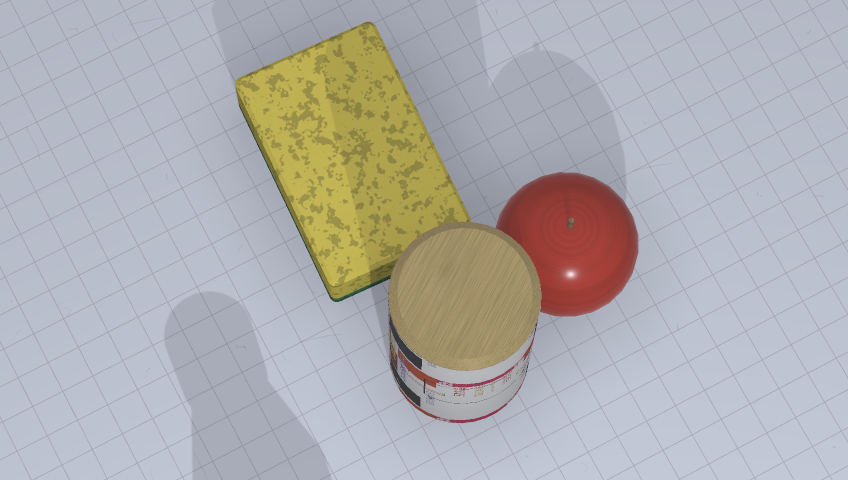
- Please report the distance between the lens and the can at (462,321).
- 110 centimetres
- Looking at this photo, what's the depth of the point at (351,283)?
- 121 centimetres
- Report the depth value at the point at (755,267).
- 124 centimetres
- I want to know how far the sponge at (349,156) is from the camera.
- 121 centimetres
